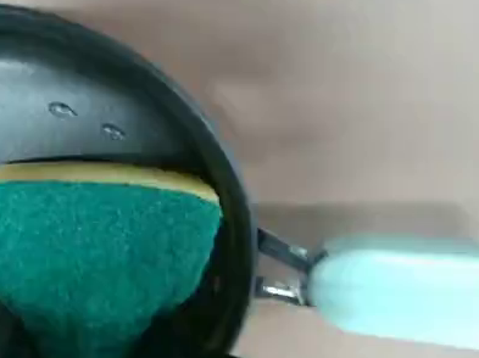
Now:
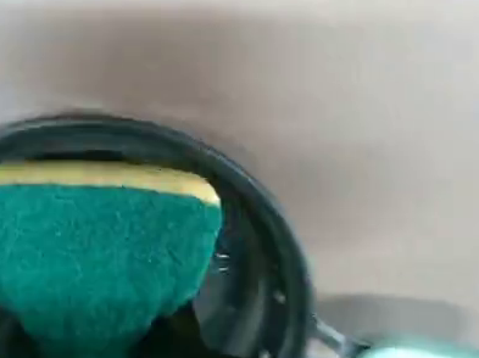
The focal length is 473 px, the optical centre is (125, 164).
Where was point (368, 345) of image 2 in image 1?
[326, 252]
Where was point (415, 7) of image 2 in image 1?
out of view
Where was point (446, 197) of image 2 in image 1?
[421, 61]
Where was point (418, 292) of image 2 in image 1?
[405, 191]
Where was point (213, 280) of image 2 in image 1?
hidden
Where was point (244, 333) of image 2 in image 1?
hidden
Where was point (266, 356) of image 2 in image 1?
[217, 284]
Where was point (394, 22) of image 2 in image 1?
out of view
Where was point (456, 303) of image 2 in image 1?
[456, 199]
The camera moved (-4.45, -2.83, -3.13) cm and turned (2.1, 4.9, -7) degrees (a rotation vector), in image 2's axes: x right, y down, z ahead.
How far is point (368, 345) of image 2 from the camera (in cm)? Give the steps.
Match in image 1: (326, 252)
Lens distortion: small
Without the rotation = (326, 252) rotated by (-2.1, -4.9, 7) degrees = (269, 288)
Shift in x = 269 − 368 = -99 px
Pixels from centre = 269 − 125 = 144 px
Depth = (focal length × move right − pixels from centre × move ahead) / shift = (473 × (-4.45) − 144 × (-3.13)) / (-99) = (-2104.85 − (-450.72)) / (-99) = -1654.13 / (-99) = 16.7 cm
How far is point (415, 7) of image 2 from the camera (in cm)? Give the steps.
Match in image 1: out of view, so can't triangulate
Depth by eye ≈ 15.7 cm
